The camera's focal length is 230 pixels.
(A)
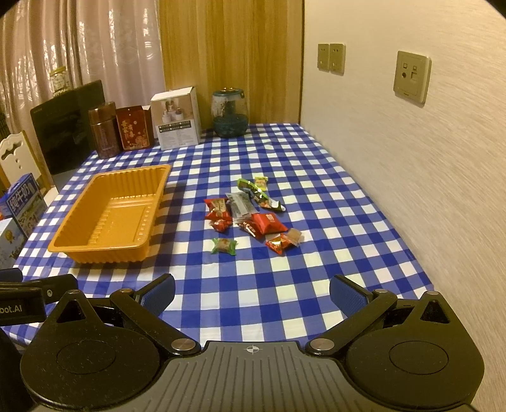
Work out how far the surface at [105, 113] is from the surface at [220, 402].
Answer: 89.1 cm
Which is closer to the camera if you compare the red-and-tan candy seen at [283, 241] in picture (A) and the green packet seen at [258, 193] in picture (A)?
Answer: the red-and-tan candy
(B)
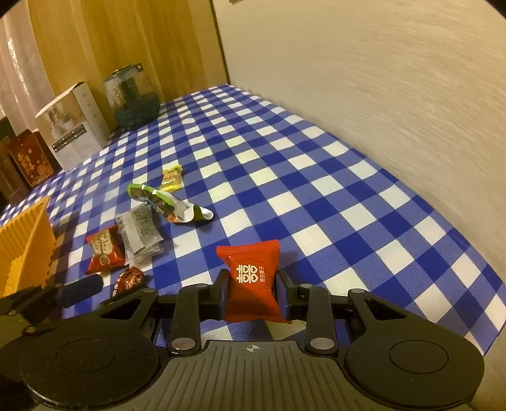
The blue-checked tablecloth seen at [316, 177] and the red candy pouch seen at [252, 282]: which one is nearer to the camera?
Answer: the red candy pouch
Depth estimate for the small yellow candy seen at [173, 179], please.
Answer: 30.4 cm
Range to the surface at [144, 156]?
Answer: 40.1 cm
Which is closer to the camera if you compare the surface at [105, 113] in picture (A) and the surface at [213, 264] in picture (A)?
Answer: the surface at [213, 264] in picture (A)
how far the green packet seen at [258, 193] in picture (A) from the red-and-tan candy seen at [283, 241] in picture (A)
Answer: 13.3 cm
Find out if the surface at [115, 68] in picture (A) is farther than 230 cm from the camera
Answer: no
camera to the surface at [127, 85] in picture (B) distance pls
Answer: 43.5 cm
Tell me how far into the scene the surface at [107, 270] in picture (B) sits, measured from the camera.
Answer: 22.7 cm
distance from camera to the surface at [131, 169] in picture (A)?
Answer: 51.6 cm
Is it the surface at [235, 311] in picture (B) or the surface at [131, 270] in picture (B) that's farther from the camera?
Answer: the surface at [131, 270] in picture (B)
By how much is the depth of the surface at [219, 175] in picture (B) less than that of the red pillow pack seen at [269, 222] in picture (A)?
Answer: 9.9 cm
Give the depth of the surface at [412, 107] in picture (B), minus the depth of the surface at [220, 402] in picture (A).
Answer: 14.2 cm
